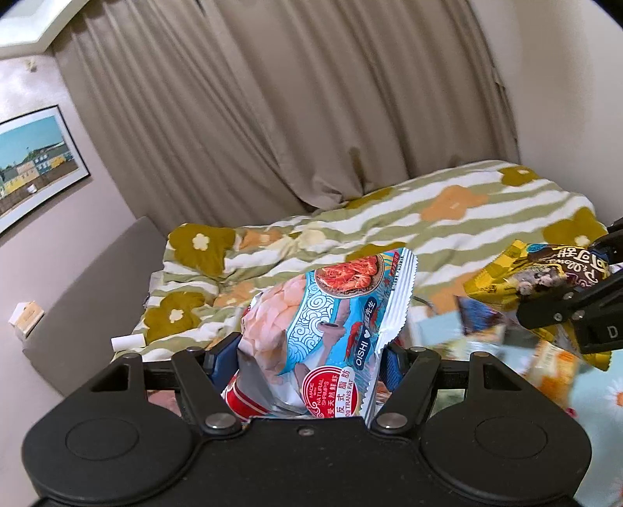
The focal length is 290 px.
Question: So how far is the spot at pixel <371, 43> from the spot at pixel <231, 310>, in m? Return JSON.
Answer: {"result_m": 1.312}

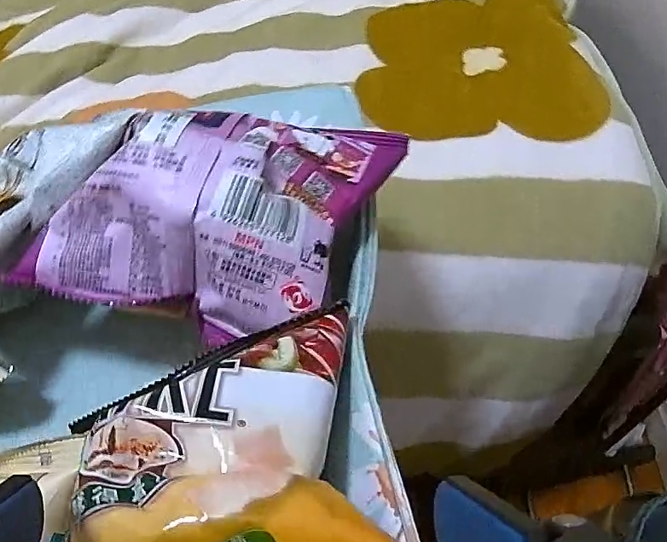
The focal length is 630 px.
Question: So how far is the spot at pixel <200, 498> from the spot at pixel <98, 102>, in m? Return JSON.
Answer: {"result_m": 0.617}

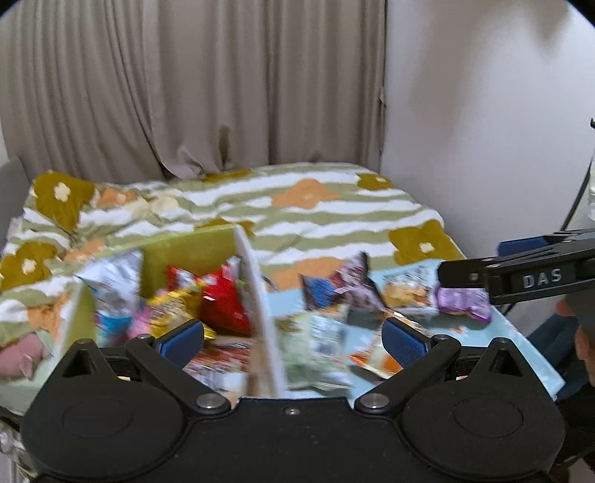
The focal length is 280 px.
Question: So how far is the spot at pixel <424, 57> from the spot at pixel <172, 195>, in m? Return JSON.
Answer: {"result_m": 1.299}

